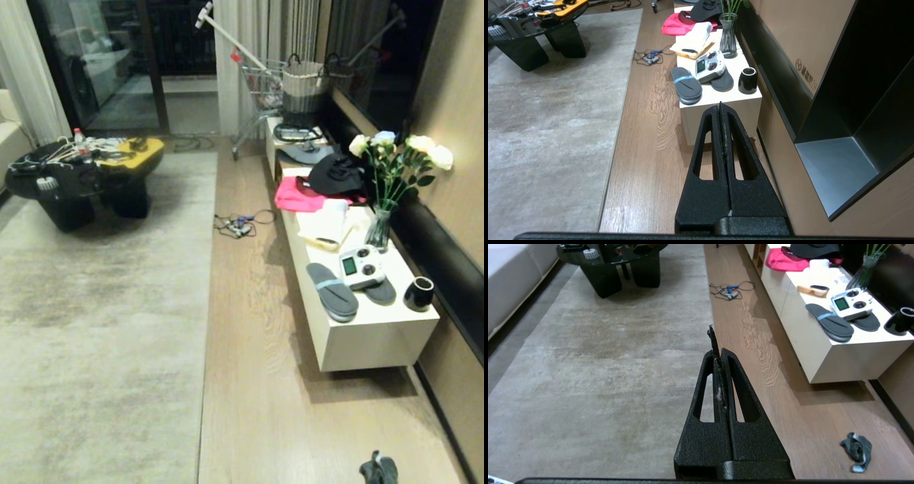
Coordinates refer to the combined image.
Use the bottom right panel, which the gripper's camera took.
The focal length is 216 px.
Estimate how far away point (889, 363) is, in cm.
107.3
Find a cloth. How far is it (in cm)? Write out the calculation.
Position in the image: (856, 450)
Edges: (849, 455), (871, 445)
Apparent span = sqrt((871 - 849)^2 + (455 - 445)^2) = 24 px
Real span ≈ 10.6 cm
Distance = focal length * real span / apparent span = 216 * 10.6 / 24 = 95.4 cm
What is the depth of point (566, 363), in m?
1.430
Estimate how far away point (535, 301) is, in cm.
192.3
